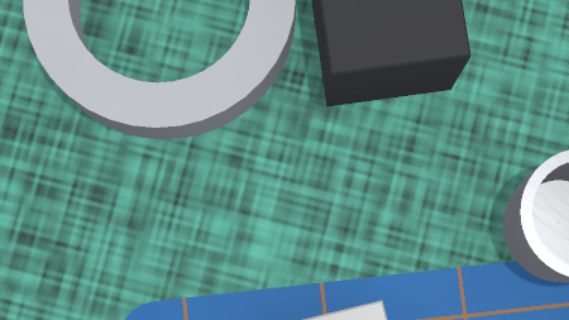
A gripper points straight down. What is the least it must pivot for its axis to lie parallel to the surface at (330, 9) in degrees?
89
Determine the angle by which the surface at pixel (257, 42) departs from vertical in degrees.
90
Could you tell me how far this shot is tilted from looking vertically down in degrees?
10
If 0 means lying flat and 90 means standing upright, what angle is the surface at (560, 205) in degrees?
0
